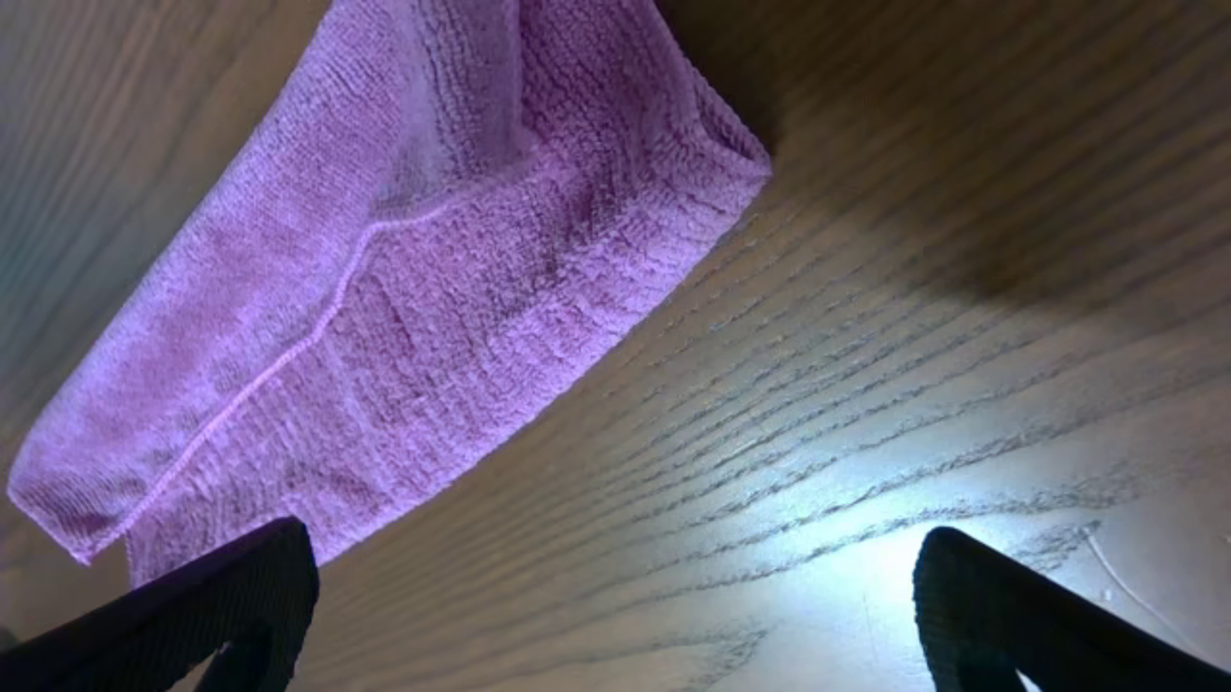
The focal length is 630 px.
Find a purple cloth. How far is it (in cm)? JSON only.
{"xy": [497, 170], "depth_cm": 13.4}
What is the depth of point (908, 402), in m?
0.139
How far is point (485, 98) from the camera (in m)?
0.129
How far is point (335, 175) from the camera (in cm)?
15.6
